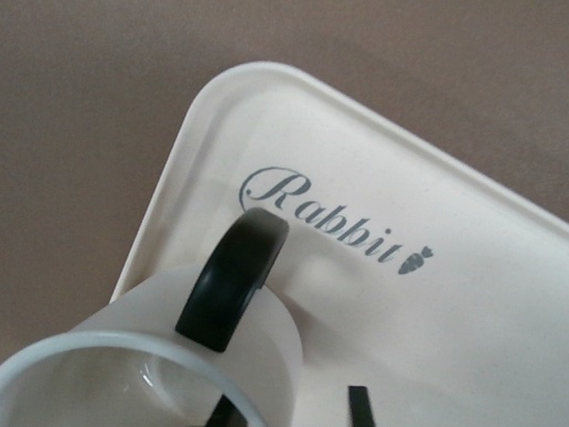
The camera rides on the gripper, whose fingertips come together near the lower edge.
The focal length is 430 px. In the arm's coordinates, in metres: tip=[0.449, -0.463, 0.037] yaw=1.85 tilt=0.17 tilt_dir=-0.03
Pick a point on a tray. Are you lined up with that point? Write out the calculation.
Tray: at (495, 324)
Spot straight below the gripper: (302, 385)
Offset right in the picture ≈ 0.086 m
Offset up in the picture ≈ 0.025 m
Picture right, in the arm's axes = (cos(yaw), sin(yaw)) = (cos(1.85), sin(1.85)) = (-0.276, 0.961)
Picture up, in the arm's axes = (-sin(yaw), cos(yaw)) = (-0.961, -0.276)
Move = offset right · picture right + offset up · picture up = 0.086 · (-0.276, 0.961) + 0.025 · (-0.961, -0.276) = (-0.048, 0.076) m
New position = tip + move = (0.449, -0.463) + (-0.048, 0.076) = (0.401, -0.387) m
Length of the move = √((-0.048)² + 0.076²) = 0.090 m
Lined up (within 0.02 m)? 0.090 ≥ 0.02, so no
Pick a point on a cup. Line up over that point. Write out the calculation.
Cup: at (142, 407)
Spot straight below the gripper: (302, 385)
Offset right in the picture ≈ -0.078 m
Offset up in the picture ≈ -0.016 m
Picture right, in the arm's axes = (cos(yaw), sin(yaw)) = (cos(1.85), sin(1.85)) = (-0.276, 0.961)
Picture up, in the arm's axes = (-sin(yaw), cos(yaw)) = (-0.961, -0.276)
Move = offset right · picture right + offset up · picture up = -0.078 · (-0.276, 0.961) + (-0.016) · (-0.961, -0.276) = (0.037, -0.071) m
New position = tip + move = (0.449, -0.463) + (0.037, -0.071) = (0.486, -0.534) m
Length of the move = √(0.037² + (-0.071)²) = 0.080 m
Already lined up (within 0.02 m)? 0.080 ≥ 0.02, so no
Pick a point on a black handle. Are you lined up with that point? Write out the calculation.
Black handle: at (234, 278)
Spot straight below the gripper: (302, 385)
Offset right in the picture ≈ -0.012 m
Offset up in the picture ≈ 0.068 m
Picture right, in the arm's axes = (cos(yaw), sin(yaw)) = (cos(1.85), sin(1.85)) = (-0.276, 0.961)
Picture up, in the arm's axes = (-sin(yaw), cos(yaw)) = (-0.961, -0.276)
Move = offset right · picture right + offset up · picture up = -0.012 · (-0.276, 0.961) + 0.068 · (-0.961, -0.276) = (-0.062, -0.030) m
New position = tip + move = (0.449, -0.463) + (-0.062, -0.030) = (0.387, -0.493) m
Length of the move = √((-0.062)² + (-0.030)²) = 0.069 m
Lined up (within 0.02 m)? 0.069 ≥ 0.02, so no
